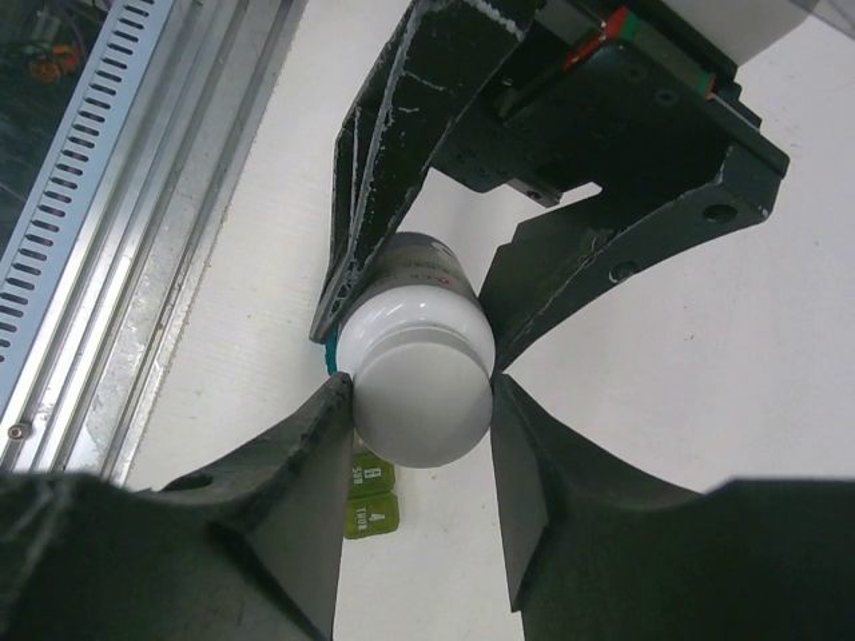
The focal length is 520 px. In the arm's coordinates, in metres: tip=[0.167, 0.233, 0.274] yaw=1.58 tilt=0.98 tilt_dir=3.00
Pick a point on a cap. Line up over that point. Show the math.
Cap: pixel (422, 394)
Spot straight below the gripper: (424, 385)
Error right in the image ~ -0.003 m
Error up in the image ~ -0.002 m
Image right, in the arm's axes = (cos(yaw), sin(yaw)) = (cos(1.58), sin(1.58)) = (-0.009, 1.000)
Image up, in the arm's axes = (-sin(yaw), cos(yaw)) = (-1.000, -0.009)
Move = error right * image right + error up * image up = -0.003 * (-0.009, 1.000) + (-0.002) * (-1.000, -0.009) = (0.002, -0.003) m
Goal = tip + move = (0.167, 0.233) + (0.002, -0.003) = (0.169, 0.230) m
Distance to move = sqrt(0.002**2 + (-0.003)**2) = 0.004 m
Lined up to begin with (within 0.02 m)? 0.004 < 0.02, so yes
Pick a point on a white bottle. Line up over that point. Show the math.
White bottle: pixel (417, 346)
Spot straight below the gripper: (424, 385)
Error right in the image ~ -0.005 m
Error up in the image ~ 0.010 m
Image right, in the arm's axes = (cos(yaw), sin(yaw)) = (cos(1.58), sin(1.58)) = (-0.009, 1.000)
Image up, in the arm's axes = (-sin(yaw), cos(yaw)) = (-1.000, -0.009)
Move = error right * image right + error up * image up = -0.005 * (-0.009, 1.000) + 0.010 * (-1.000, -0.009) = (-0.010, -0.005) m
Goal = tip + move = (0.167, 0.233) + (-0.010, -0.005) = (0.157, 0.228) m
Distance to move = sqrt((-0.010)**2 + (-0.005)**2) = 0.011 m
Lined up to begin with (within 0.02 m)? 0.011 < 0.02, so yes
